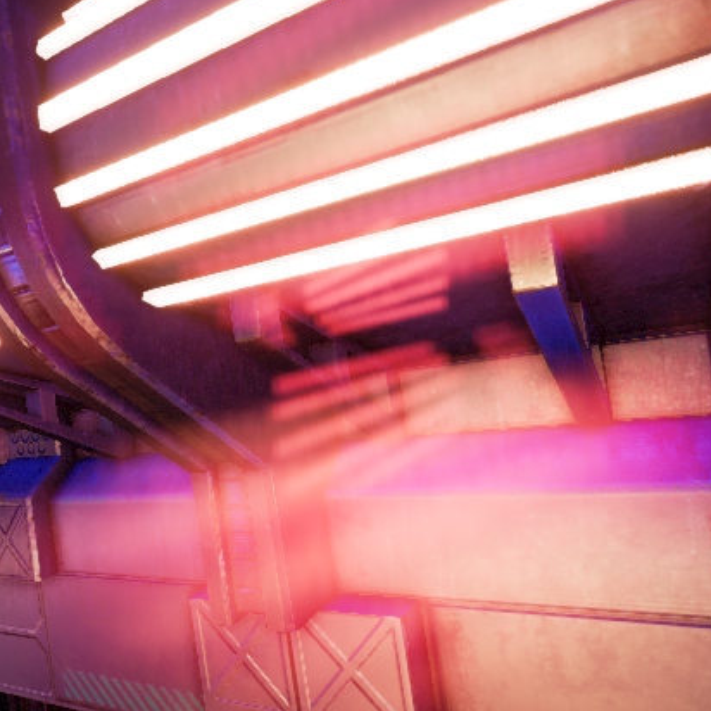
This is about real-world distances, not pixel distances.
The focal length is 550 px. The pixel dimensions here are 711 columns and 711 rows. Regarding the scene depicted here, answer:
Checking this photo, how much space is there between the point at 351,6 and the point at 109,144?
0.57 meters

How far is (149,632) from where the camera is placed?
2.41 meters

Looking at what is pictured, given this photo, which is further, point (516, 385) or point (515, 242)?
point (516, 385)

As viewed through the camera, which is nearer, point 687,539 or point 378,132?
point 378,132

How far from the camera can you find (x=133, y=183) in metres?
1.12

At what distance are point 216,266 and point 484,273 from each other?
590 millimetres

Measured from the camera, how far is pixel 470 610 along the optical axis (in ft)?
5.66

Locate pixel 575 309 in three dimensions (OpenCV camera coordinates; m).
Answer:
(0.51, -0.11, 1.27)

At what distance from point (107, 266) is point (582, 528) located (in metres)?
1.40

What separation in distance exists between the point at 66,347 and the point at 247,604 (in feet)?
3.23

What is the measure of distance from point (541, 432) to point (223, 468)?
3.34ft

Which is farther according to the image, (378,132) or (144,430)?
(144,430)

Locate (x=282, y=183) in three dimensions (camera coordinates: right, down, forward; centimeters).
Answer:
(-13, -31, 100)

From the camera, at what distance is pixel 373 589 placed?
6.11ft

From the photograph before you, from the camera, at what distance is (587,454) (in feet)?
5.22

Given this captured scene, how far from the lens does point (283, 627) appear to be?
66.8 inches

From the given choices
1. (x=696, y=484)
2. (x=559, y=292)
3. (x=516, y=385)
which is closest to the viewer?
(x=559, y=292)

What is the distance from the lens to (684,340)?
1.52 metres

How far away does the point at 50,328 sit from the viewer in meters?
1.34

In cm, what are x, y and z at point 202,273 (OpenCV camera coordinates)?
(-34, -19, 125)

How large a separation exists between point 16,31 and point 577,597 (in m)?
1.94

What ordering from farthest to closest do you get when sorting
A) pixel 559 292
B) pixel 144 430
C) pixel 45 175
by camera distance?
pixel 144 430 → pixel 45 175 → pixel 559 292

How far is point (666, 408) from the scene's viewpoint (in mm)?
1557
